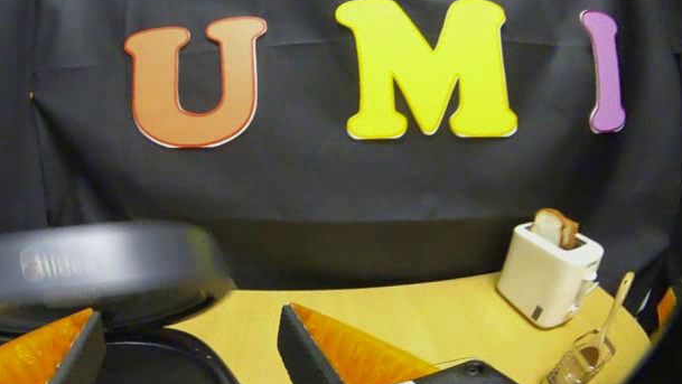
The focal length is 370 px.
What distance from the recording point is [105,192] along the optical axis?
2.177ft

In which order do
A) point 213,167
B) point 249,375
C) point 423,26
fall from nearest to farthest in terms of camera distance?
1. point 249,375
2. point 423,26
3. point 213,167

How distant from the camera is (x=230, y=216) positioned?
670 millimetres

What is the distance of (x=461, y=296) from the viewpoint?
67.1cm

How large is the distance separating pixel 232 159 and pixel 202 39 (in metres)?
0.294

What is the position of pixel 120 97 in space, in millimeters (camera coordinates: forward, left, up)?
(629, 463, 235)

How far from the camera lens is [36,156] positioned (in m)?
0.621

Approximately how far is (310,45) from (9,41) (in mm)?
732

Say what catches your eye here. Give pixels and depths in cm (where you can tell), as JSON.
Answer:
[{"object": "toaster", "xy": [549, 270]}, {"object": "wooden table", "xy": [442, 319], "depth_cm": 59.6}, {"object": "holder", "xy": [578, 367]}]

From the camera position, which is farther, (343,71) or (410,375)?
(343,71)

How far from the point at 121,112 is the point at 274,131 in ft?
1.131

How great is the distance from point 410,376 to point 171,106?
2.303 feet

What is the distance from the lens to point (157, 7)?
60.7 centimetres

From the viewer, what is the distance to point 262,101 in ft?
2.099

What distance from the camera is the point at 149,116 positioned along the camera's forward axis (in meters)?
0.638

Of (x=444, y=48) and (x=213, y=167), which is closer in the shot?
(x=444, y=48)

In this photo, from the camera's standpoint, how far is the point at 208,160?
0.656 meters

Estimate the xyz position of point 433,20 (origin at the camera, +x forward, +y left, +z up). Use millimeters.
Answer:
(573, -202, 333)
